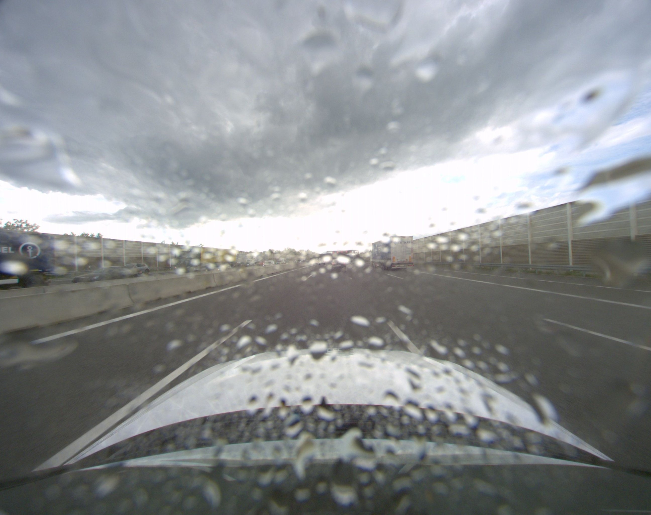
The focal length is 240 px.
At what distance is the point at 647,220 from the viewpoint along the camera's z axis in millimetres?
14854

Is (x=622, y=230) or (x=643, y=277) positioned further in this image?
(x=622, y=230)

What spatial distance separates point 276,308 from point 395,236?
21.6m

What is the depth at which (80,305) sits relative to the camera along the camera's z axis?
683 cm

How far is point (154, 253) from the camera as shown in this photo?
51.1 m

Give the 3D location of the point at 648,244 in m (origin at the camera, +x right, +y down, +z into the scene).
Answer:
(19.25, -0.67, 14.72)

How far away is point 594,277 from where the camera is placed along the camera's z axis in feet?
52.2

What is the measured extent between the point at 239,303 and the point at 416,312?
5.96m

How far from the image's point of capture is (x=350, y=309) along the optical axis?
7.18 meters

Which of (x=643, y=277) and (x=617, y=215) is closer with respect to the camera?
(x=643, y=277)

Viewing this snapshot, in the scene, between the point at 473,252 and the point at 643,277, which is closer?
the point at 643,277

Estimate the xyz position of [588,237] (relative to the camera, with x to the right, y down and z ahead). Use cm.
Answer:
(1943, -136, 1829)

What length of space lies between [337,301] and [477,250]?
30679 millimetres

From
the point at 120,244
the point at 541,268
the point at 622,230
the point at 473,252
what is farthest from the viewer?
the point at 120,244

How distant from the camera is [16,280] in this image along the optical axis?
1613cm

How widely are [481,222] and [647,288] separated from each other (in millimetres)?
22016

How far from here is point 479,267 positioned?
30009 millimetres

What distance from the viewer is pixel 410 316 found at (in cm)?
622

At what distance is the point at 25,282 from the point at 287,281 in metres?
17.7

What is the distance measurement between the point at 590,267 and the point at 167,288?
82.6ft

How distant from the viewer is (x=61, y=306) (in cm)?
635

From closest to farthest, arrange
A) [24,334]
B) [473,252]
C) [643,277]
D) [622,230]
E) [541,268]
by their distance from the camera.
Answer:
[24,334] < [643,277] < [622,230] < [541,268] < [473,252]

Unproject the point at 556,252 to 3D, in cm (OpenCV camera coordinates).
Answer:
(1935, -31, 2082)
